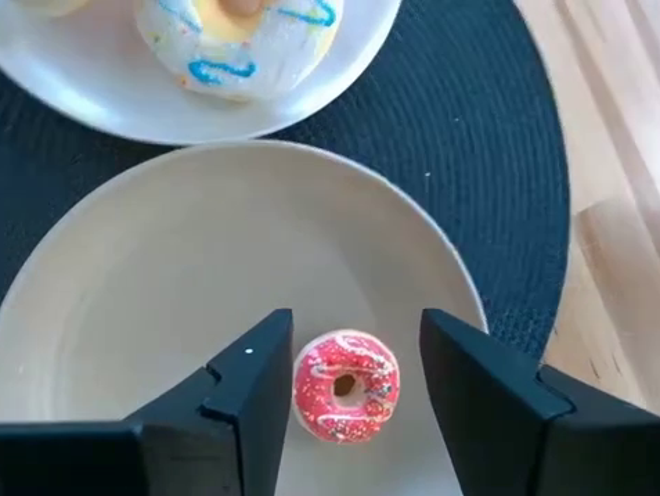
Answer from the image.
From this vantage point, how far off is point (x=377, y=218)? A rough figure will do. Say it as you would aloud.
Answer:
Two hundred two millimetres.
From this vantage point, how far off is point (x=230, y=104)? A rough figure will do. Say it as you would aloud.
Answer:
One hundred ninety-two millimetres.
From this vantage point, how far off is point (x=466, y=67)? A rough figure will do. Say it as you would aloud.
Answer:
Two hundred thirty-five millimetres.
From this vantage point, how far off is point (x=567, y=247)? A rough figure will do. Say it as you would aloud.
Answer:
Two hundred forty-one millimetres.
From this vantage point, how far off is point (x=129, y=151)? A rough figure will do. Say it as you would aloud.
Answer:
Two hundred two millimetres.
From this vantage point, how far off is point (x=234, y=281)? A rough figure will do. Say it as you would aloud.
Answer:
Two hundred two millimetres.
In this picture, how far from the camera is point (x=144, y=329)? A rough figure will do. Say it as you would aloud.
Answer:
One hundred ninety-three millimetres.
